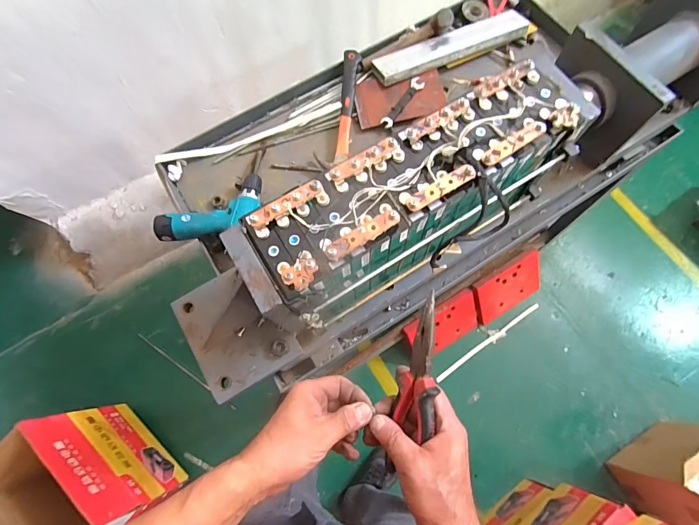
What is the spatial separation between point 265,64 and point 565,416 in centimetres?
163.4

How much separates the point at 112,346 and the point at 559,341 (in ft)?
5.69

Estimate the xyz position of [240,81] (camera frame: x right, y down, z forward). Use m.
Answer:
(-0.380, -0.632, 1.330)

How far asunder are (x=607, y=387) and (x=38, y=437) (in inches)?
69.79

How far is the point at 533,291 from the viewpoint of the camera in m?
1.42

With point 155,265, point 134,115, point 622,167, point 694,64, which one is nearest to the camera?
point 694,64

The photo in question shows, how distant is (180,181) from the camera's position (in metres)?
0.89

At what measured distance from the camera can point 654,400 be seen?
1320 mm

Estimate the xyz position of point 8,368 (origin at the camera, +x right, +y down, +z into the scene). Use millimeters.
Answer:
(-1284, 400, 1432)

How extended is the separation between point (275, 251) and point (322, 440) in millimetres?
241

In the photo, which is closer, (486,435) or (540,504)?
(540,504)

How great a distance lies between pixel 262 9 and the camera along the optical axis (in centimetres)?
118.6

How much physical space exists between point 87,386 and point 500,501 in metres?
1.57

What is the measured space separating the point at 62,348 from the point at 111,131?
85.2cm

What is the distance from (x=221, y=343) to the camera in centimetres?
63.7

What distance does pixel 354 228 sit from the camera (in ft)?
1.61

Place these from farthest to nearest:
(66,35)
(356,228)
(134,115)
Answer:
(134,115) → (66,35) → (356,228)

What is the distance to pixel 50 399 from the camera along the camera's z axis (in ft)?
4.75

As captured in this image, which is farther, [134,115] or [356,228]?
[134,115]

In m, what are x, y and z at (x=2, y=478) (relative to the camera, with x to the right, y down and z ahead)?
(-0.969, 0.604, 1.057)

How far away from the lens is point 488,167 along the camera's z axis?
1.683 ft

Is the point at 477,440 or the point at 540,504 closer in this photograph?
the point at 540,504

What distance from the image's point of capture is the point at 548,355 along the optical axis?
138.9cm
